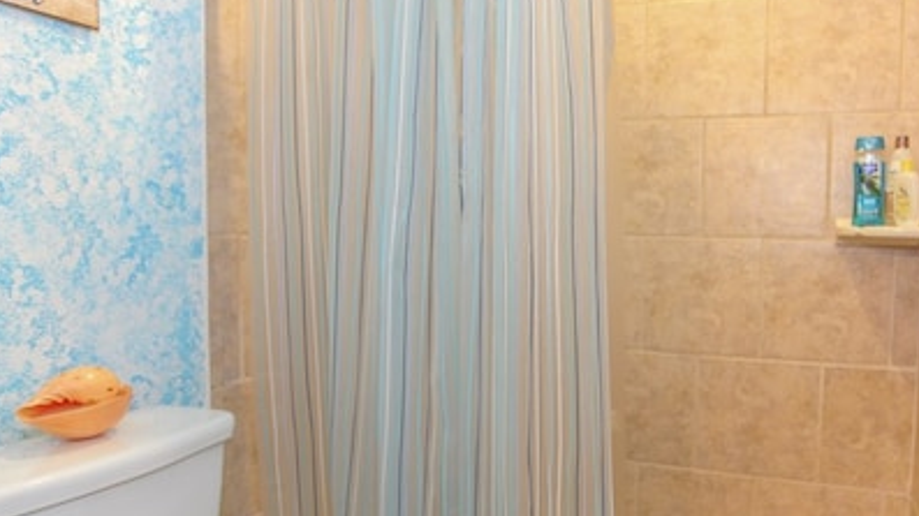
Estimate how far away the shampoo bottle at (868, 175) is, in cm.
165.9
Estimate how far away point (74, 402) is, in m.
1.046
